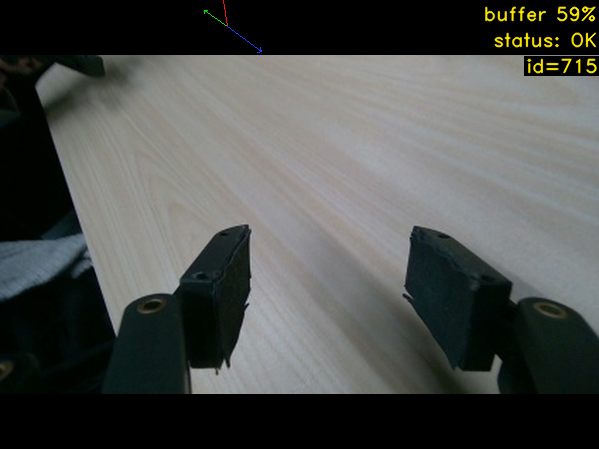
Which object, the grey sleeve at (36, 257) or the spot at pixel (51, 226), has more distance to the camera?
the spot at pixel (51, 226)
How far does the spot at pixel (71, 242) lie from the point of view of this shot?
about 32.8 cm
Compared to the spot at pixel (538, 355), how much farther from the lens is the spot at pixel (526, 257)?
about 5.8 cm
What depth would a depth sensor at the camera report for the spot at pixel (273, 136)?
about 19.6 cm
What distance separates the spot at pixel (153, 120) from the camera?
about 27.0 cm
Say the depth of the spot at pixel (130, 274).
about 19.5 cm
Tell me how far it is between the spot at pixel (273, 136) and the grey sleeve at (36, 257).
about 31.4 cm
